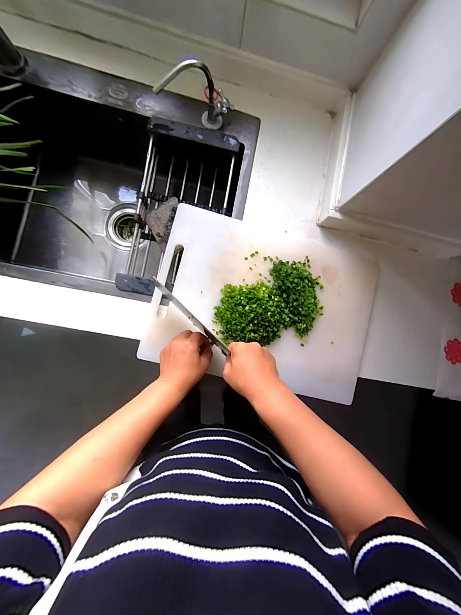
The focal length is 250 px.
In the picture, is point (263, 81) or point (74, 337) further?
point (74, 337)

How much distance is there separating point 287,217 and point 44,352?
4.850ft

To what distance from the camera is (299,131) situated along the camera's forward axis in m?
0.54

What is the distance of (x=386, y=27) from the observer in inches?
15.80

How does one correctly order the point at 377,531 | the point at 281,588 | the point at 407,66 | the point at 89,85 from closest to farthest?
the point at 281,588 < the point at 377,531 < the point at 407,66 < the point at 89,85

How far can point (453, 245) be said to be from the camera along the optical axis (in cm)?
52.6

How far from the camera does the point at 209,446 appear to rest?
1.322ft

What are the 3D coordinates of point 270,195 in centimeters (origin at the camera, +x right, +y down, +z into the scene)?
(8.8, -24.2, 52.2)

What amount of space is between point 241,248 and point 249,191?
0.428 ft

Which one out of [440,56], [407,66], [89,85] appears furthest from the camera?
[89,85]

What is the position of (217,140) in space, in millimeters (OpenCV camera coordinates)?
(-26, -352, 515)

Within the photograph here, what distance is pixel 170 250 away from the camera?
476 mm

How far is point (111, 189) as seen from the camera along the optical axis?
102.7cm

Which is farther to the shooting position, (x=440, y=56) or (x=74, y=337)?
(x=74, y=337)

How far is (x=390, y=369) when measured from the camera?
1.719 ft

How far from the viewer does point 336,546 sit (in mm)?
235

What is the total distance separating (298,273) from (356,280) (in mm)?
138

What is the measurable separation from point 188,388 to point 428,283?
0.57 meters

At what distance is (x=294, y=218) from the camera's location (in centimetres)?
52.5

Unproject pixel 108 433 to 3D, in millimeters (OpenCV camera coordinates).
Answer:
(-154, 159, 321)

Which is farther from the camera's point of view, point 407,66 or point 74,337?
point 74,337

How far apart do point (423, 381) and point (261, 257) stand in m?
0.45

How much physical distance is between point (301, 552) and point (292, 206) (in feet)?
1.76
